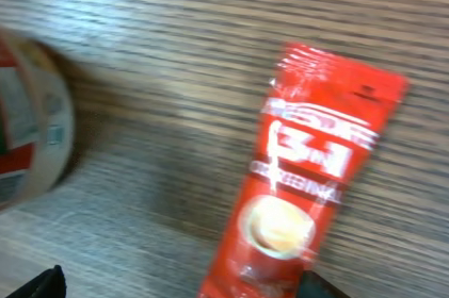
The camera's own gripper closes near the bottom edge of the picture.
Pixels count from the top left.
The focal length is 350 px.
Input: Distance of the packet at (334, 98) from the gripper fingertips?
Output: 6.7 cm
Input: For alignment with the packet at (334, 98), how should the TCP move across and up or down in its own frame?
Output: 4.2 cm right, 4.7 cm up
